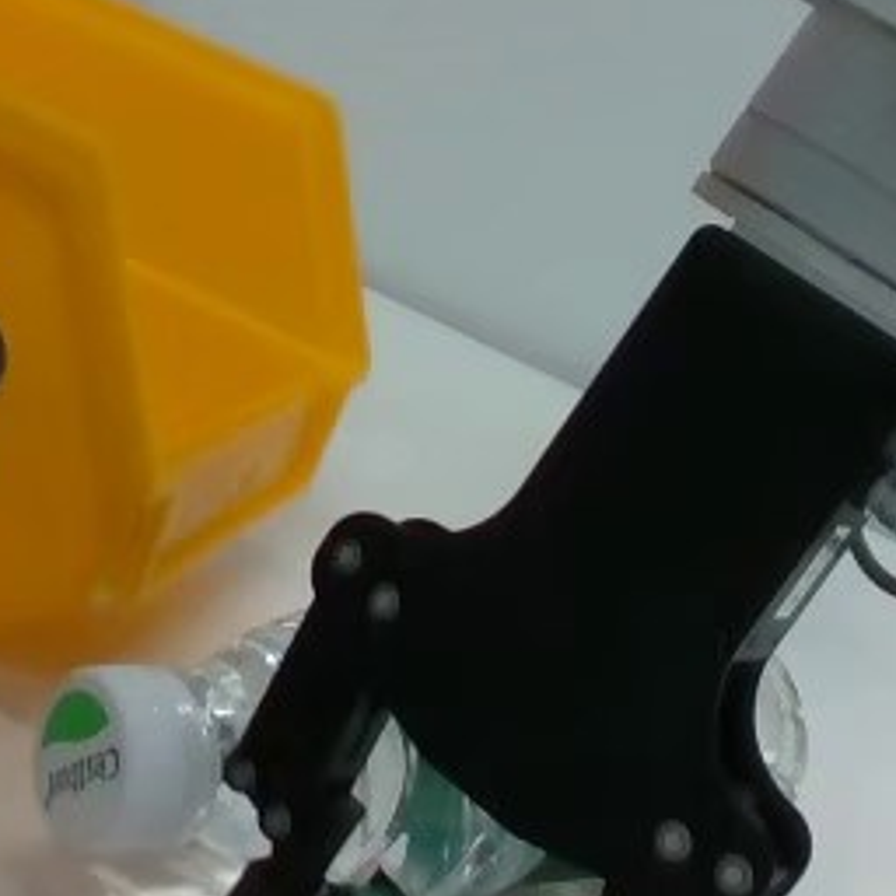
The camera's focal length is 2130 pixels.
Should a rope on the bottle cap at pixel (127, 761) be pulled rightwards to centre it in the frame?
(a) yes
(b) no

(a) yes

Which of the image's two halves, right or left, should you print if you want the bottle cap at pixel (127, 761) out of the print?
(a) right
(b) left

(a) right

